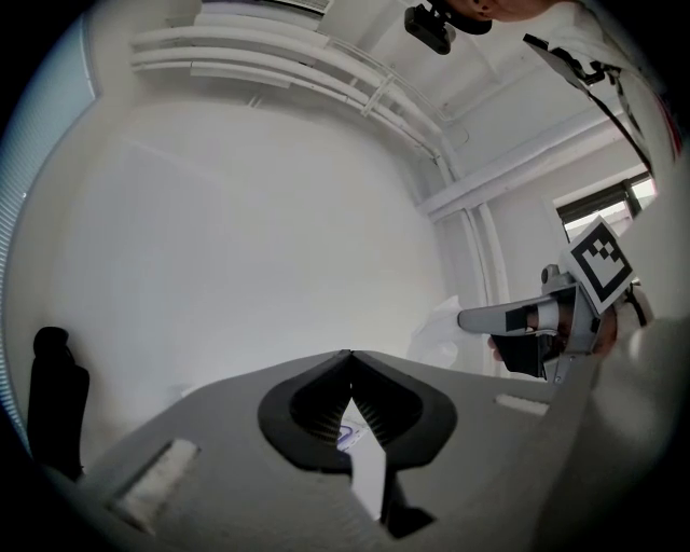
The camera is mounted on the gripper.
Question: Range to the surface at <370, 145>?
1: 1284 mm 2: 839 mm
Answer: 1

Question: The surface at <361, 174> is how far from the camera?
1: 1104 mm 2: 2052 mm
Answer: 1

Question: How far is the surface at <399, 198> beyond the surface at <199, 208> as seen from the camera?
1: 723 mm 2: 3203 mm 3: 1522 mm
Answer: 1

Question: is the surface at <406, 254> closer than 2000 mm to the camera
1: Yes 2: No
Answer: 1

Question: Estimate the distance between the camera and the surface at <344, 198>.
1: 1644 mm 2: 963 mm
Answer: 2

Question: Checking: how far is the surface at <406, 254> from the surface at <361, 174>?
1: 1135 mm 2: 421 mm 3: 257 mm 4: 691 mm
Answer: 4

